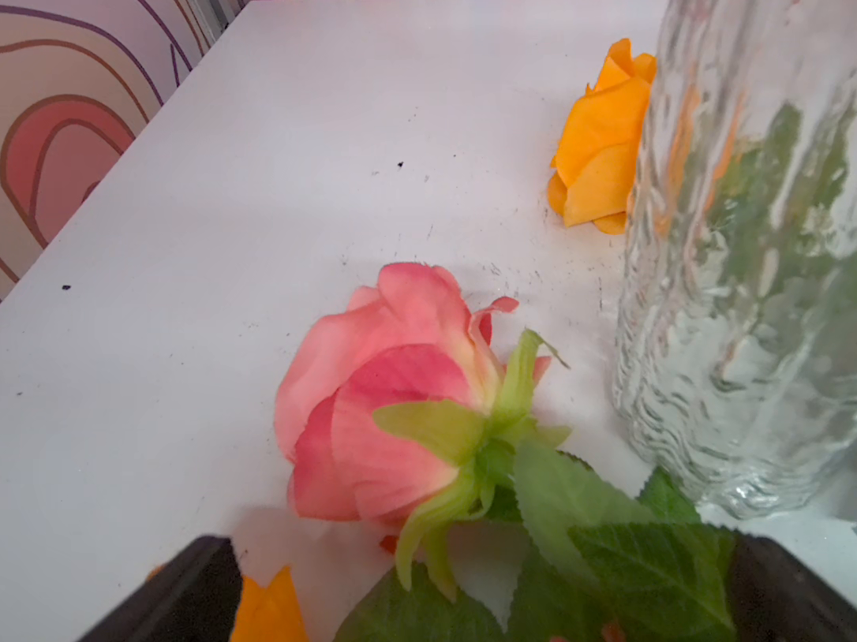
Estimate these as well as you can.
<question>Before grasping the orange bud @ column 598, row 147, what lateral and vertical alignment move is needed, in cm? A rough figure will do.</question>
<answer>right by 5, up by 3</answer>
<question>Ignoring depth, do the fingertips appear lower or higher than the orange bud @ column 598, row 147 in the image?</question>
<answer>lower</answer>
